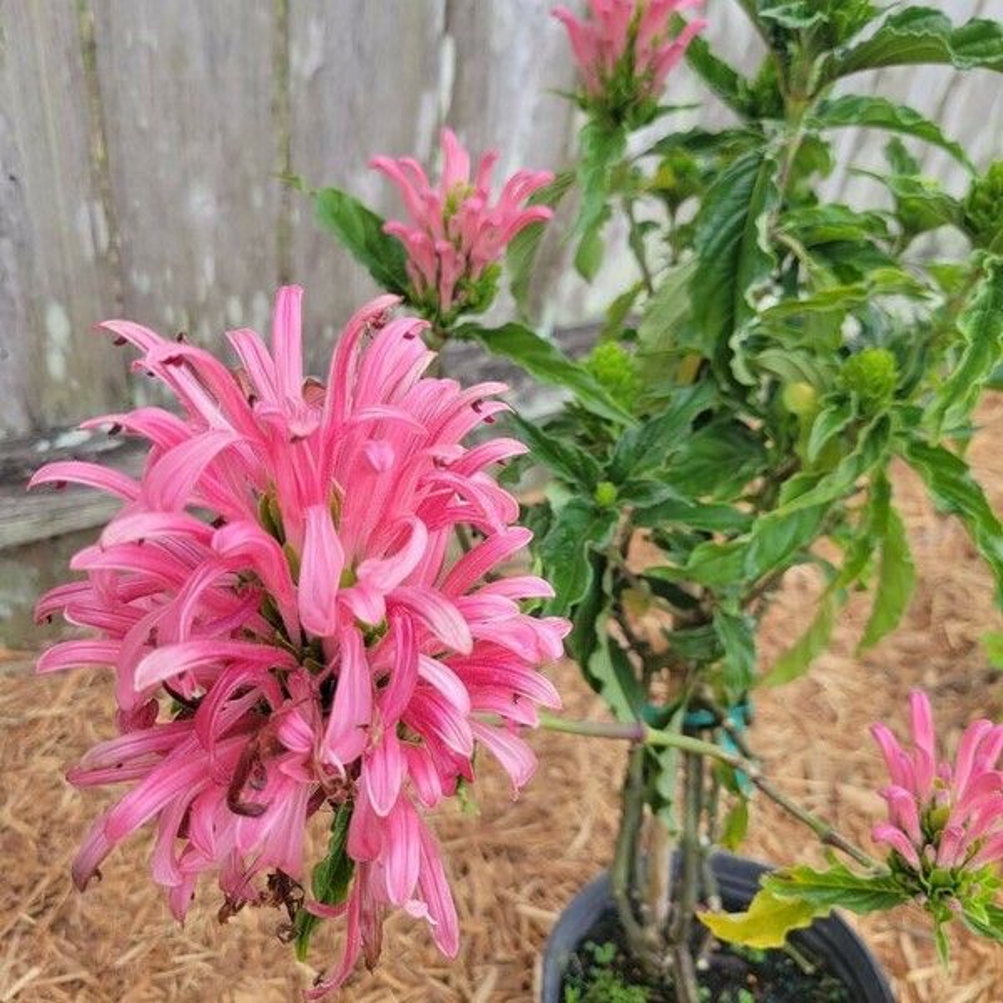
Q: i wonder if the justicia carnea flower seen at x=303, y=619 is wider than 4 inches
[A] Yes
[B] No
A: [A] Yes
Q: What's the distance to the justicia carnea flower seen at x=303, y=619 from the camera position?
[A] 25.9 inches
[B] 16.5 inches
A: [B] 16.5 inches
